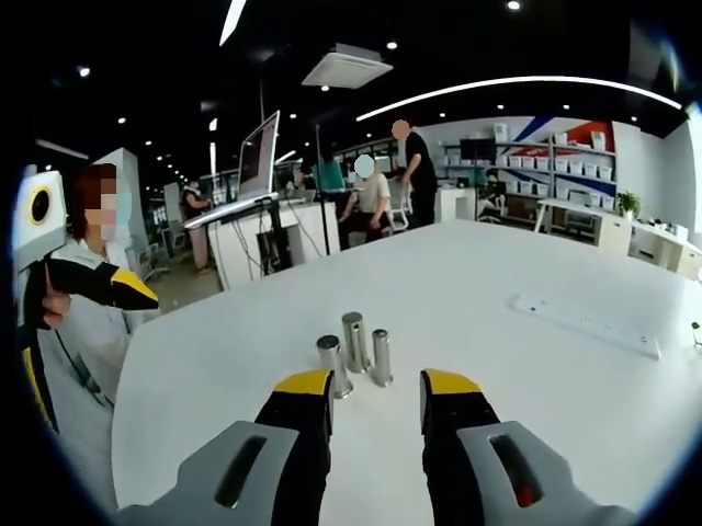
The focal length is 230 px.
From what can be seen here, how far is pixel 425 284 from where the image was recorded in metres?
0.412

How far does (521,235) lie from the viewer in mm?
699

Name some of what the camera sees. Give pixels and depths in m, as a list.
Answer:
- pins (353,349): 0.217 m

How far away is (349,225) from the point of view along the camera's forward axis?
2697 mm

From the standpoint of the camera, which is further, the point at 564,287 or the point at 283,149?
the point at 283,149

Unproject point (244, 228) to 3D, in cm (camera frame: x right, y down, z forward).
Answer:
(-99.8, -32.7, 170.6)

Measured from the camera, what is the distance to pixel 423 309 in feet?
1.100

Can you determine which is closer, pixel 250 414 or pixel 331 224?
pixel 250 414

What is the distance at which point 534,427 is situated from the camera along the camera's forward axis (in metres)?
0.123

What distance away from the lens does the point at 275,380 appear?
21.7 cm

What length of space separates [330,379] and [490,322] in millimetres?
267

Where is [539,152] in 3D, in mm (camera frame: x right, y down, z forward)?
(3632, -2425, 3416)

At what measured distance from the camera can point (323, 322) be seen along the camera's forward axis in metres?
0.323

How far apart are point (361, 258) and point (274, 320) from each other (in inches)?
11.61

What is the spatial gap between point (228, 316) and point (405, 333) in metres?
0.292

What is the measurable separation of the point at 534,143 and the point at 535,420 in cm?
550.3

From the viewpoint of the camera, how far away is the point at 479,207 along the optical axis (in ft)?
13.238

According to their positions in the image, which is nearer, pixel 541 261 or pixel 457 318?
pixel 457 318
